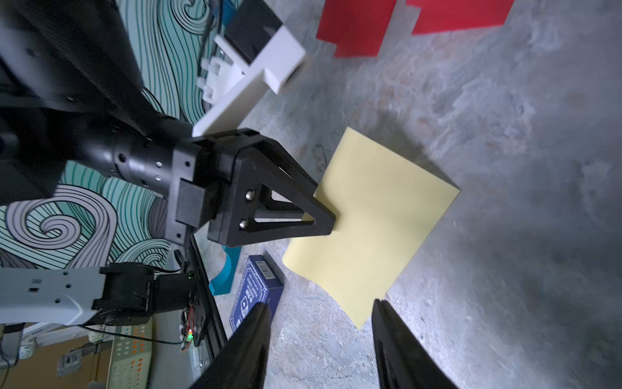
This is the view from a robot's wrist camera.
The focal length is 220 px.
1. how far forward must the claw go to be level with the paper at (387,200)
It's 7.2 centimeters.
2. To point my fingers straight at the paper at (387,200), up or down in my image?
The answer is up.
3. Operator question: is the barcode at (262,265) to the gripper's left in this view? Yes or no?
yes
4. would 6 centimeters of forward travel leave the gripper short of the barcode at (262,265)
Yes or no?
yes
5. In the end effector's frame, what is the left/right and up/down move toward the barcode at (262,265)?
Shift 6.6 centimeters to the left and 10.0 centimeters down.
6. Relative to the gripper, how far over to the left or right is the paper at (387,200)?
Roughly 4.9 centimeters to the right.
